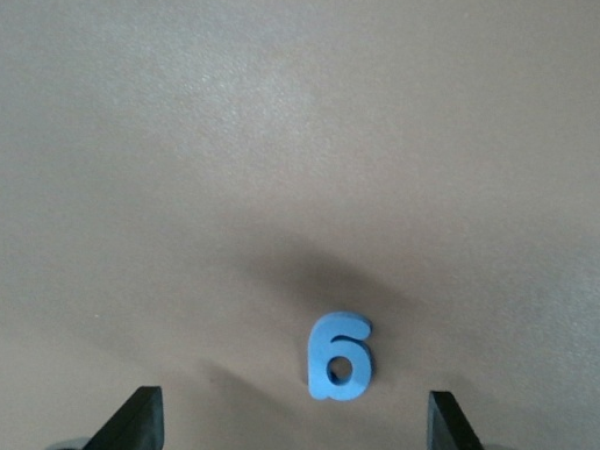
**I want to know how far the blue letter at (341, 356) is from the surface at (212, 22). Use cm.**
13.4 centimetres

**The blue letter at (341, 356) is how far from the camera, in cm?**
17.3 centimetres

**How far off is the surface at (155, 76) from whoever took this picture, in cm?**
17.2 centimetres

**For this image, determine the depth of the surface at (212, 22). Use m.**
0.168 metres

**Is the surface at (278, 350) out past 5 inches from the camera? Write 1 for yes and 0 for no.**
1

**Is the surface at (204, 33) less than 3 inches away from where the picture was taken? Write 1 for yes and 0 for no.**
0

